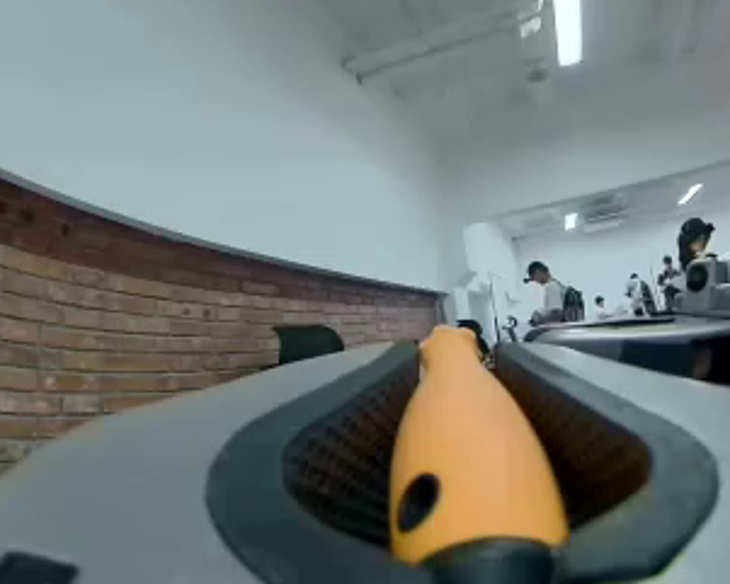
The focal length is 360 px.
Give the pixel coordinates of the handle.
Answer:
[471,456]

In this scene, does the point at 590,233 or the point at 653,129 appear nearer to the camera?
the point at 653,129

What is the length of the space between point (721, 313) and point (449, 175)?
3.76 m

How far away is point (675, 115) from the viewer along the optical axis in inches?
97.66

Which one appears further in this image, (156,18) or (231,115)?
(231,115)

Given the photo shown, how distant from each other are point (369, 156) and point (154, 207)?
158.2cm

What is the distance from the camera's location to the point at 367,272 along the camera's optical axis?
2.21m

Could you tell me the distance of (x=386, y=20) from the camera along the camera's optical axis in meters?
2.10

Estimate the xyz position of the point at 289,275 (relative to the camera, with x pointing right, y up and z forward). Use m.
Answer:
(-0.356, 0.074, 1.806)

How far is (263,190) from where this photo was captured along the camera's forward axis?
4.894ft

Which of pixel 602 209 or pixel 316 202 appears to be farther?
pixel 602 209

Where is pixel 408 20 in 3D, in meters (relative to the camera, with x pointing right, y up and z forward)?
(0.234, 1.870, 2.080)

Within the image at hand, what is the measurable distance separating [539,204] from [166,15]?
3.28 m

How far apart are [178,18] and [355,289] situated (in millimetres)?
1696

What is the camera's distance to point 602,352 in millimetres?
149

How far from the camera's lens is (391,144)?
2.69m

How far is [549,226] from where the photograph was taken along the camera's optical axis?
185.55 inches

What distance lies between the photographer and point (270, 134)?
152.3 cm
